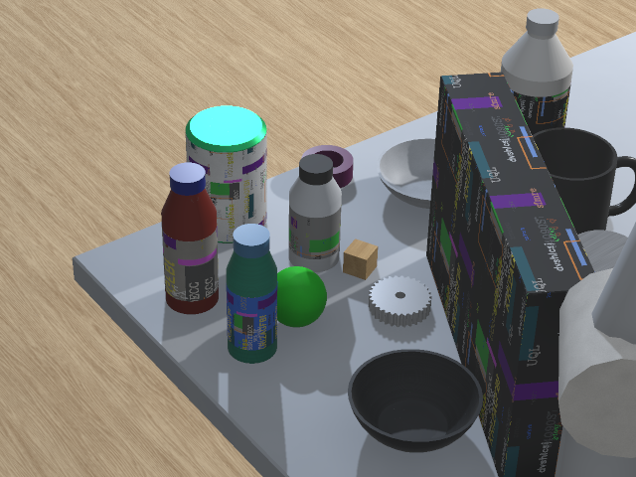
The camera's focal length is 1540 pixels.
Find the distance between the can at 232,165 and the camera. Answer in feet.
4.5
which is deeper the ball at 299,296 or the point at 628,444
ball at 299,296
How much distance lies between the ball at 299,296 and the point at 157,374, point to point (feet)?
3.1
Tell which is farther away: the point at 257,71 or the bottle at 315,216.
point at 257,71
Does the gap between the lens and the point at 219,337 exceed 3 feet?
Yep
